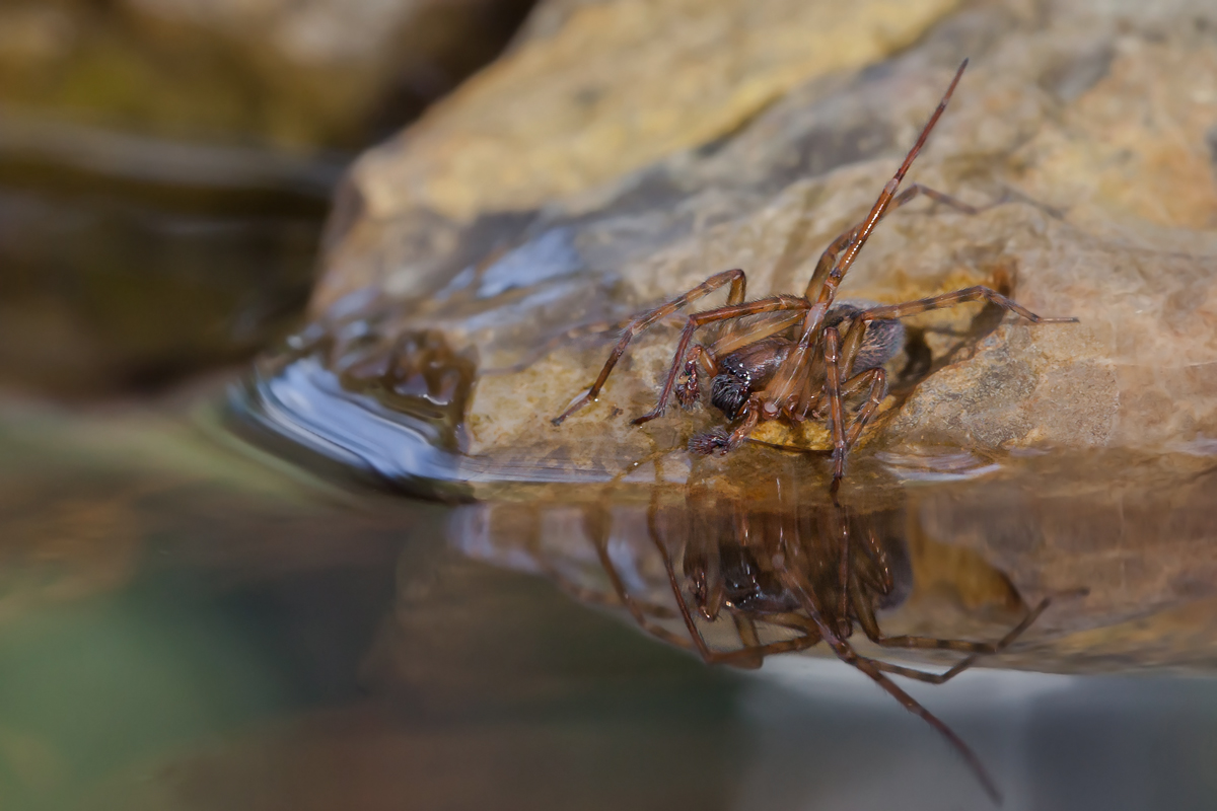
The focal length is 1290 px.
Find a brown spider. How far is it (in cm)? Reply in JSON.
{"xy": [804, 352], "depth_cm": 7.7}
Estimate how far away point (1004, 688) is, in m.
0.06
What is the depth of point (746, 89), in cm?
9.6
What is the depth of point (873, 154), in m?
0.09
